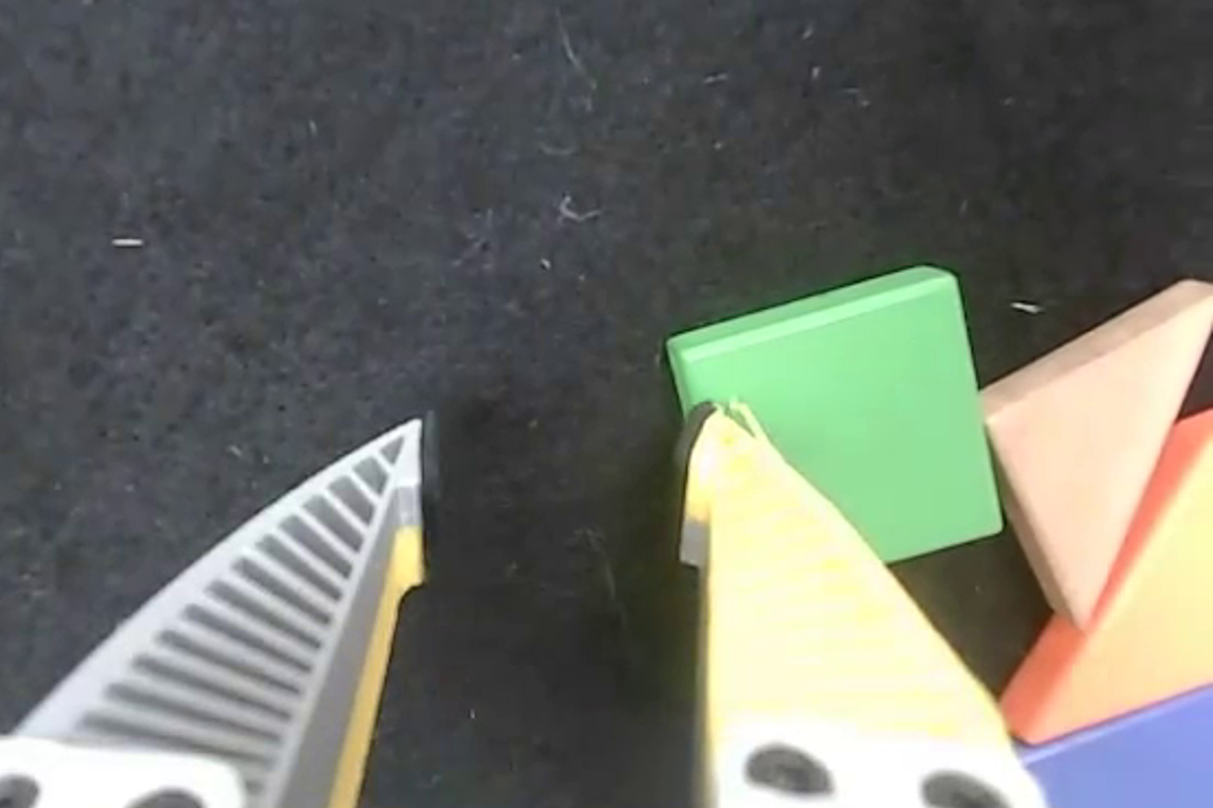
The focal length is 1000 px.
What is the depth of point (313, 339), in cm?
12.3
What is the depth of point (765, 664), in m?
0.084
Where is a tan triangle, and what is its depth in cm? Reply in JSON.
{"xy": [1084, 418], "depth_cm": 12.5}
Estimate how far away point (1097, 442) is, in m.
0.126
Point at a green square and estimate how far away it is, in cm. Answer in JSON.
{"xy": [853, 374], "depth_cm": 12.0}
